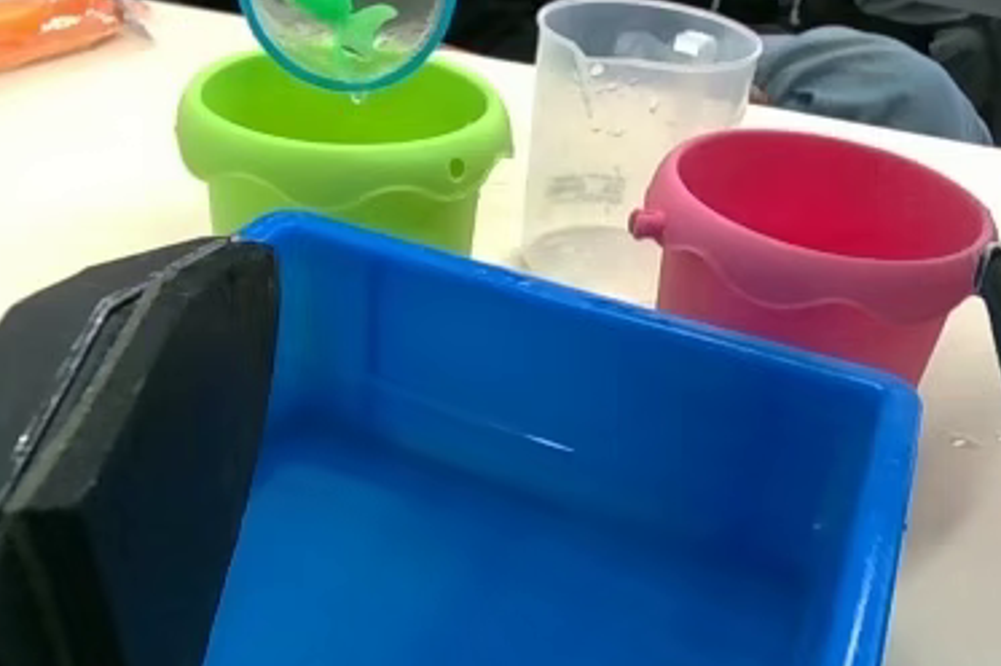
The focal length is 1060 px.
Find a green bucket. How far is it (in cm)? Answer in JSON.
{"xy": [398, 162], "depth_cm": 35.3}
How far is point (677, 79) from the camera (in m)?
0.386
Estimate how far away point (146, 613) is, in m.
0.066
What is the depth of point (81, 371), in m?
0.066
